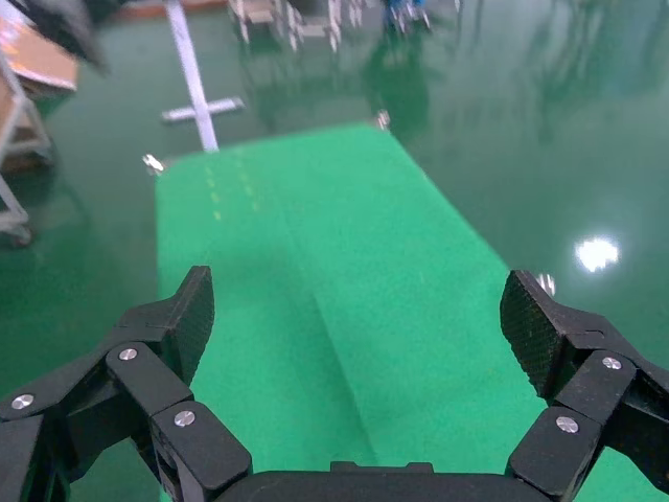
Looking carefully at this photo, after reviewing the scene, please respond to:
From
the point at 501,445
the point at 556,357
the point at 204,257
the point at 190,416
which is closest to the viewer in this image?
the point at 190,416

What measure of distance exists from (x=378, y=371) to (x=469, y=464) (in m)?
0.17

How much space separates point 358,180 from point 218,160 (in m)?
0.37

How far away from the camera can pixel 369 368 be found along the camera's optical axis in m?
0.64

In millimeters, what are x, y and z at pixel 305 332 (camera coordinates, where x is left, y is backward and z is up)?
(45, -705, -125)

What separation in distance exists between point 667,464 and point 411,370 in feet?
1.79

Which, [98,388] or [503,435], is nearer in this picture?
[98,388]

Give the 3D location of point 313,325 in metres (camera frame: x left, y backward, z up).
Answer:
(0.034, -0.712, -0.117)

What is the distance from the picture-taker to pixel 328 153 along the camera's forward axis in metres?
1.08

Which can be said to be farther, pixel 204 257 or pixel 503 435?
pixel 204 257

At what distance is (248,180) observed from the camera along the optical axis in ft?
3.41

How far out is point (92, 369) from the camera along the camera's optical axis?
97 mm

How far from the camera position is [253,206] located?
3.155 feet

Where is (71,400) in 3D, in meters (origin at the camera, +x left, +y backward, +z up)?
(0.053, -0.091, -0.030)

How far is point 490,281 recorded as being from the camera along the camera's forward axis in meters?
0.73

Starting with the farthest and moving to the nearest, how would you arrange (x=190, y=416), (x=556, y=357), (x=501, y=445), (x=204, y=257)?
1. (x=204, y=257)
2. (x=501, y=445)
3. (x=556, y=357)
4. (x=190, y=416)

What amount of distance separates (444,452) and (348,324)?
0.773ft

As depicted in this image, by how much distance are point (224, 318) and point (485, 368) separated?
0.41 meters

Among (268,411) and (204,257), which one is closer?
(268,411)

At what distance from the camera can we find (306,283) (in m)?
0.78

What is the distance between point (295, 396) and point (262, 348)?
0.10 meters

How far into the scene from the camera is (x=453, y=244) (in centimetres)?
80.6

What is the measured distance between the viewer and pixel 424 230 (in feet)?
2.75
